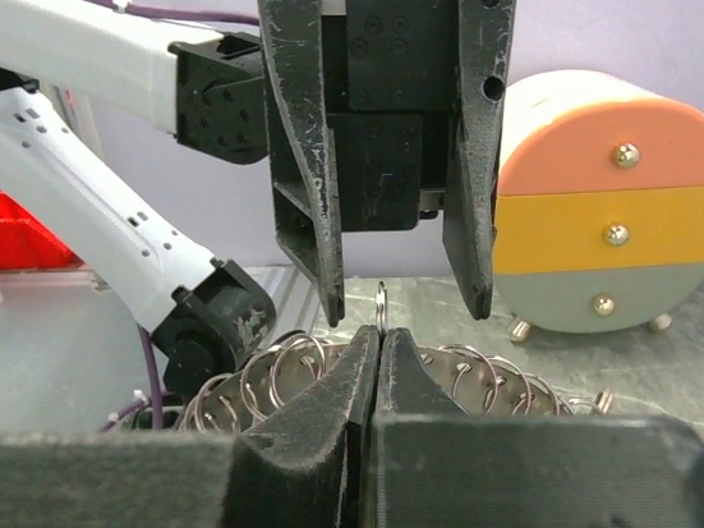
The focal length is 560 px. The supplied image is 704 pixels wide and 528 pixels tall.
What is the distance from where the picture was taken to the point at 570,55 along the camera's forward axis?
0.595 metres

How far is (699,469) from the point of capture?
0.099ft

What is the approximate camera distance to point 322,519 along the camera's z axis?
2.02 inches

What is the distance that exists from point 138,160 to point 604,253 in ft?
1.857

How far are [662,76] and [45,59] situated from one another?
59.1 cm

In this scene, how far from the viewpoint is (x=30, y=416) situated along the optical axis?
21.94 inches

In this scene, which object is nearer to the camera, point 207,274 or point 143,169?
point 207,274

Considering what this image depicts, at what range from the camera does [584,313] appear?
53.7 centimetres

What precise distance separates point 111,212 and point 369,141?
0.271 metres

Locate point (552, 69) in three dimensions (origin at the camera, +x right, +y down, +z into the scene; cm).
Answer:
(22.6, -21.9, 60.5)

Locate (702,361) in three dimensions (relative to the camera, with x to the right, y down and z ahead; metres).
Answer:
(0.352, 0.098, 0.521)

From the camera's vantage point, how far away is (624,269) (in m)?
0.508

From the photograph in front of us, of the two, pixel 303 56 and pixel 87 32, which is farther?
pixel 87 32

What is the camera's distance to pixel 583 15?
573 millimetres

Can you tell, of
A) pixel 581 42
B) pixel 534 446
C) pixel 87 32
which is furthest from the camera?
pixel 581 42

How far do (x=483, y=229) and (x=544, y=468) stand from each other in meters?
0.144

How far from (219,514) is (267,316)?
1.439 ft

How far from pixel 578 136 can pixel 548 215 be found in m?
0.074

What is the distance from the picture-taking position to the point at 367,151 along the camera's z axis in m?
0.220

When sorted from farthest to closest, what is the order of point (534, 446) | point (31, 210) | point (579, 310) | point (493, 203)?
point (579, 310) → point (31, 210) → point (493, 203) → point (534, 446)

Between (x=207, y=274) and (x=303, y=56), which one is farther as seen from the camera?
(x=207, y=274)

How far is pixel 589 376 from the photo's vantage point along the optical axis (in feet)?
1.714

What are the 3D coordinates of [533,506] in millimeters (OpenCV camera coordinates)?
(10, 13, 30)
